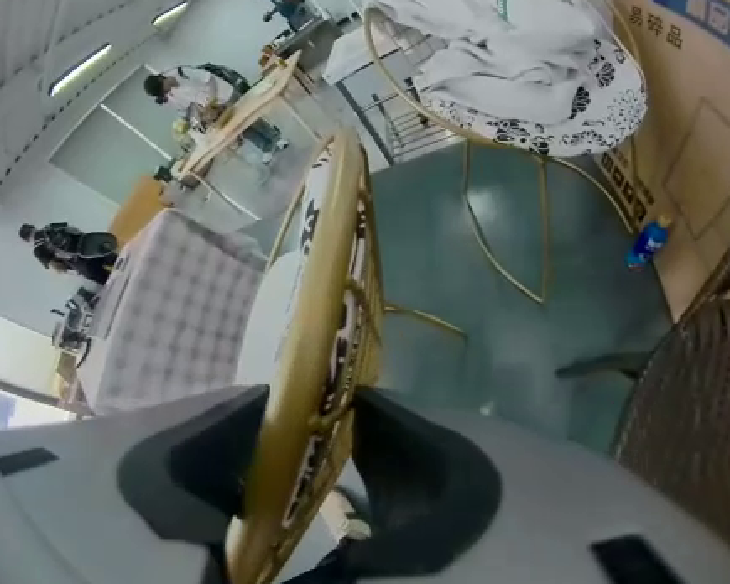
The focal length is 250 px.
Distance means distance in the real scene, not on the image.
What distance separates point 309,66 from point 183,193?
3412mm

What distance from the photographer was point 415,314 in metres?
0.839

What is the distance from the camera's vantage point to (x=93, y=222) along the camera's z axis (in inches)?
102.14

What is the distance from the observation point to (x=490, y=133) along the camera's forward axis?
33.5cm

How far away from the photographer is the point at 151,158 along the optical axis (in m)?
3.571

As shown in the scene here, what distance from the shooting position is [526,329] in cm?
67.8

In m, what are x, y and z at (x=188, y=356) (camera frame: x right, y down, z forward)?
(-0.528, 0.212, 0.650)

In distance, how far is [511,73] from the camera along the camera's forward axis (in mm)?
307

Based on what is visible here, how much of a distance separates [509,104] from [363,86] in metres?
0.792

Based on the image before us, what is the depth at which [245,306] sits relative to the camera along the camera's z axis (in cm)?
86.1

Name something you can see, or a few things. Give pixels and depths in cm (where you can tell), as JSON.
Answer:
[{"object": "chair", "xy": [328, 292]}, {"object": "bench", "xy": [177, 311], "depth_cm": 62.9}]

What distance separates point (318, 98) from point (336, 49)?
2.191 m

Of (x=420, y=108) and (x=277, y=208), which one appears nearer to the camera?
(x=420, y=108)

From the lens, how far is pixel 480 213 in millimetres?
856

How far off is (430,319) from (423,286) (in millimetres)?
122

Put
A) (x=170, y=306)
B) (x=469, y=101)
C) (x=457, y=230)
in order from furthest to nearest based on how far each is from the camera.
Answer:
(x=457, y=230) > (x=170, y=306) > (x=469, y=101)

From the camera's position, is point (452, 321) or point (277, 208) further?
point (277, 208)

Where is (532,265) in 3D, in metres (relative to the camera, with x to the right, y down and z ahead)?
(0.513, -0.069, 0.722)
